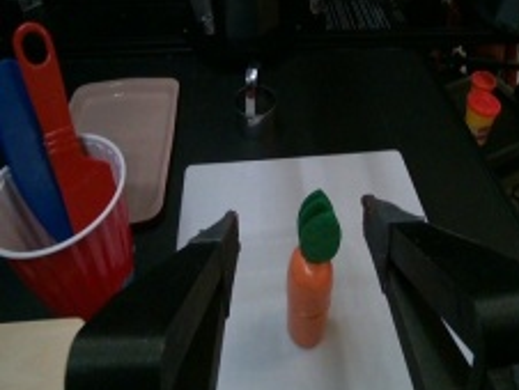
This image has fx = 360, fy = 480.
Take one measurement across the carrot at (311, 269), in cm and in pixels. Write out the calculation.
True size ≈ 3.0 cm
Edges: (291, 266), (331, 272)
Apparent size = sqrt((331 - 291)^2 + (272 - 266)^2) = 40 px
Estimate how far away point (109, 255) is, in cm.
27.2
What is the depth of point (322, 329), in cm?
30.5
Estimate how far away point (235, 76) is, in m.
0.549
